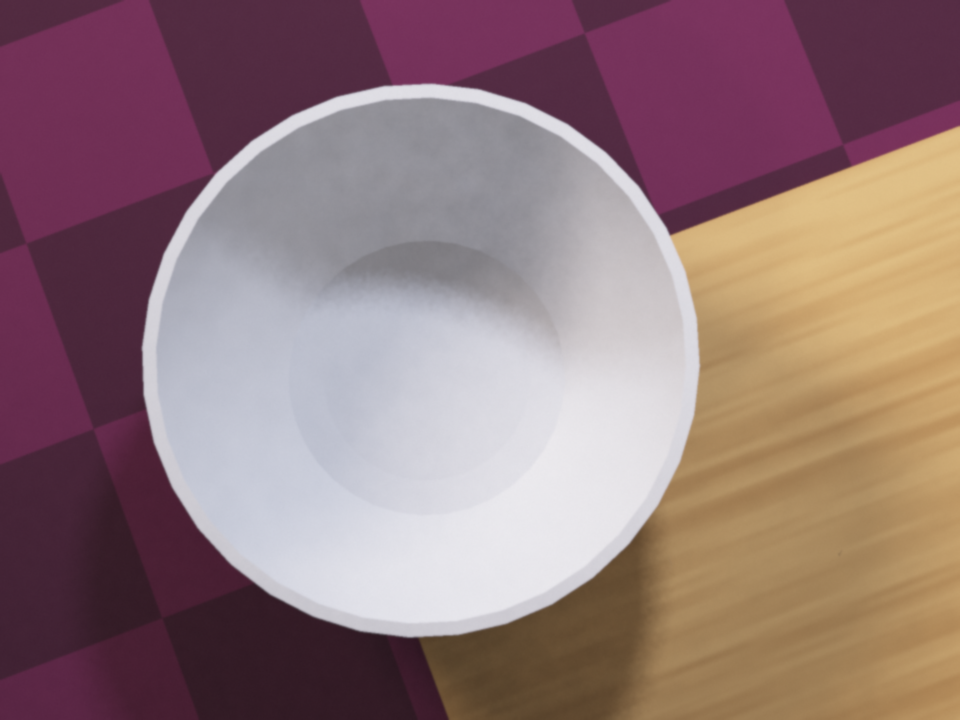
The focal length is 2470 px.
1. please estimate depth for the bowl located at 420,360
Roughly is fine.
I'd say 59cm.
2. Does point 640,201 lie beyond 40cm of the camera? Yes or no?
Yes.
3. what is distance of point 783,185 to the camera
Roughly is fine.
The camera is 60cm from point 783,185.
